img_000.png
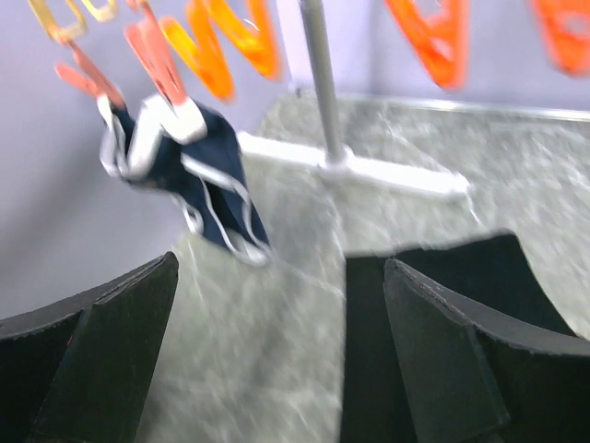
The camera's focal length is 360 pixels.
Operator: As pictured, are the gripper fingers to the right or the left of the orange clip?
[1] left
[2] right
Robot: 1
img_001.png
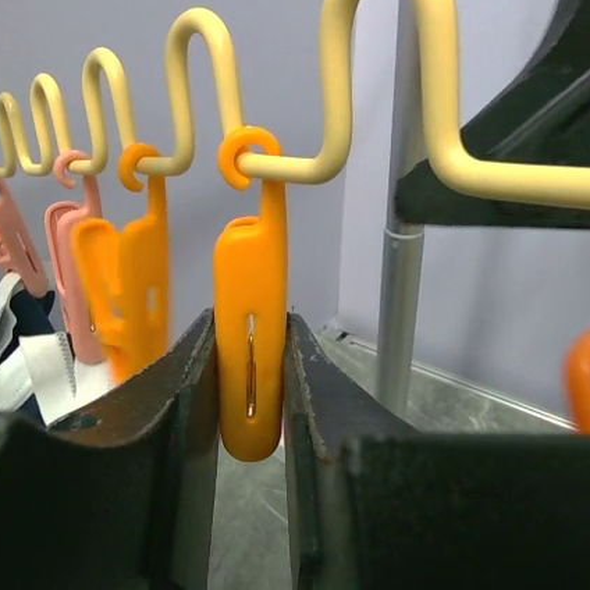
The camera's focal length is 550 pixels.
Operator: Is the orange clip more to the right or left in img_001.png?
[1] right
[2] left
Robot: 2
